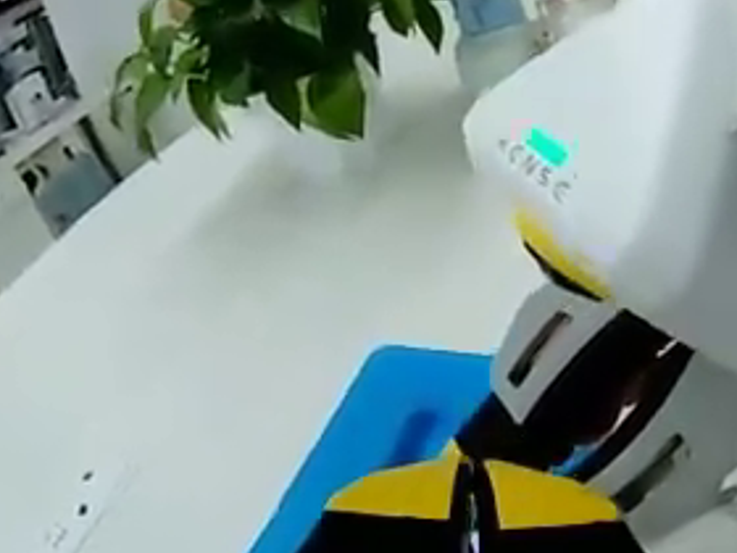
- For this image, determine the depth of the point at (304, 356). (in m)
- 0.416 m
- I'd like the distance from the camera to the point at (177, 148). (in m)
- 0.999 m
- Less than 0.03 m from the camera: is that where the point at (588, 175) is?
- No
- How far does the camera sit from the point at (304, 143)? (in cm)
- 64.3 cm
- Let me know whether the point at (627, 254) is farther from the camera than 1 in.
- Yes
